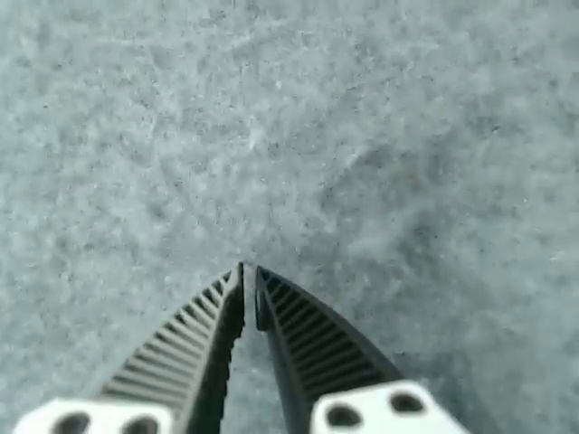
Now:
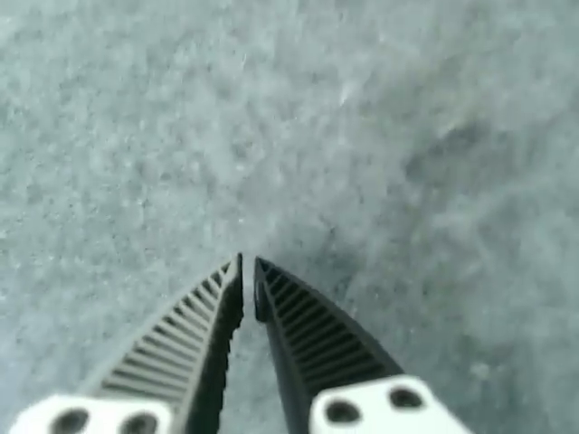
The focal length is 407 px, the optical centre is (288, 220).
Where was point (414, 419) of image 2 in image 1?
on the gripper
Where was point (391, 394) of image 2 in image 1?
on the gripper
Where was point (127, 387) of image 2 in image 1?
on the gripper
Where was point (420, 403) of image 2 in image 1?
on the gripper
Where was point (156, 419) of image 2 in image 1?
on the gripper
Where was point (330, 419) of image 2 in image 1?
on the gripper
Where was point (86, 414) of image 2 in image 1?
on the gripper
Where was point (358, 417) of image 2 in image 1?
on the gripper
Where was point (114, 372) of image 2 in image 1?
on the gripper
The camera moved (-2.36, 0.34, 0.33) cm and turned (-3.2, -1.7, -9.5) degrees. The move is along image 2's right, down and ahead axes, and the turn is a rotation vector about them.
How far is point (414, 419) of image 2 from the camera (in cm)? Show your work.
In image 1: it moves with the camera, so can't triangulate
Depth by eye ≈ 7.0 cm
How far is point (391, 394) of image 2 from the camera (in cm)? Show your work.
In image 1: it moves with the camera, so can't triangulate
Depth by eye ≈ 7.6 cm
